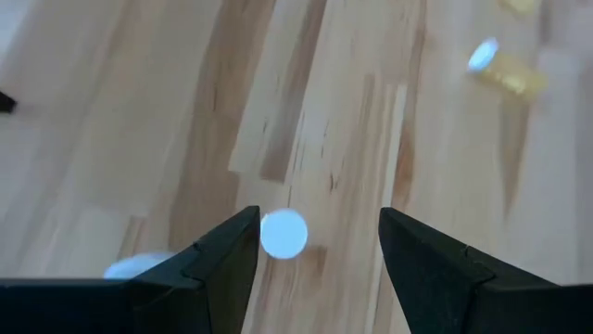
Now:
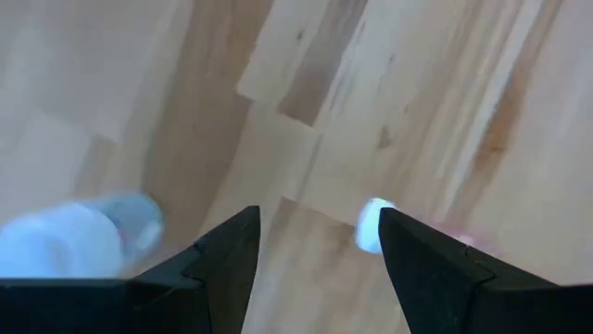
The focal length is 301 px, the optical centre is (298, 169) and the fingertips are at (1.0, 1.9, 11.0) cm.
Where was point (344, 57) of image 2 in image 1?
[295, 135]
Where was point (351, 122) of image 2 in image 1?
[308, 175]
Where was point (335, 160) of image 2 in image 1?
[303, 207]
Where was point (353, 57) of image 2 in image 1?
[302, 133]
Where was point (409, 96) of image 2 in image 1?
[343, 149]
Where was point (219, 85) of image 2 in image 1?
[215, 169]
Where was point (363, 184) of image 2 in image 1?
[325, 219]
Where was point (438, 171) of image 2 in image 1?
[373, 199]
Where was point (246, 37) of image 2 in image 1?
[229, 134]
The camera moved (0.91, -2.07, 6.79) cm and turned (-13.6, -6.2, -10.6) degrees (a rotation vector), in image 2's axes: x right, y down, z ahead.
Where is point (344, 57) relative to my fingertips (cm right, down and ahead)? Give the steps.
Match in image 1: (295, 135)
Lens distortion: small
With the camera's turn undone = (295, 135) rotated by (13.6, 6.2, 10.6) degrees = (342, 62)
Parallax in y = 62 − 57 = 5 px, too small to triangulate
Depth by eye ≈ 15.6 cm
Right of the camera = (x − centre x) × depth / focal length = (344 − 298) × 15.6 / 301 = 2.4 cm
Down from the camera = (y − centre y) × depth / focal length = (57 − 169) × 15.6 / 301 = -5.8 cm
Offset = (right, down, depth) − fingertips = (2.4, -5.8, 15.6) − (1.0, 1.9, 11.0) = (1.4, -7.7, 4.6) cm
Between the fingers? no
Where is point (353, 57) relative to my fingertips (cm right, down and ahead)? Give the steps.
Match in image 1: (302, 133)
Lens distortion: small
With the camera's turn undone = (302, 133) rotated by (13.6, 6.2, 10.6) degrees = (350, 61)
Parallax in y = 61 − 57 = 4 px, too small to triangulate
Depth by eye ≈ 15.6 cm
Right of the camera = (x − centre x) × depth / focal length = (353 − 298) × 15.6 / 301 = 2.9 cm
Down from the camera = (y − centre y) × depth / focal length = (57 − 169) × 15.6 / 301 = -5.8 cm
Offset = (right, down, depth) − fingertips = (2.9, -5.8, 15.6) − (1.0, 1.9, 11.0) = (1.9, -7.7, 4.6) cm
Between the fingers? no
